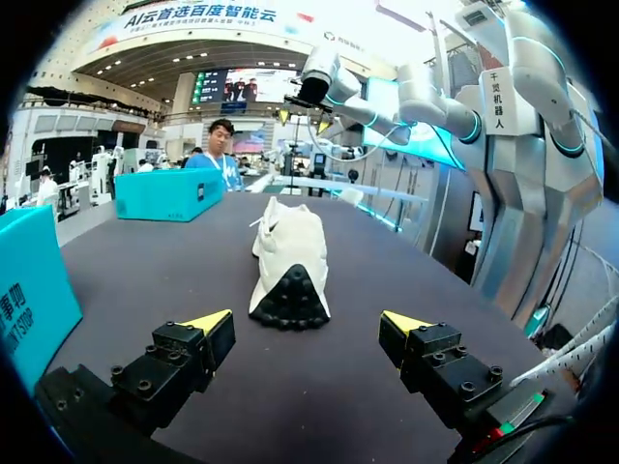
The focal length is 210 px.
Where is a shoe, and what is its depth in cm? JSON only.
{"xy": [288, 256], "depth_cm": 18.5}
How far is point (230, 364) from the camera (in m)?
0.148
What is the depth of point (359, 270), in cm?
36.2
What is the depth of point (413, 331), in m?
0.070
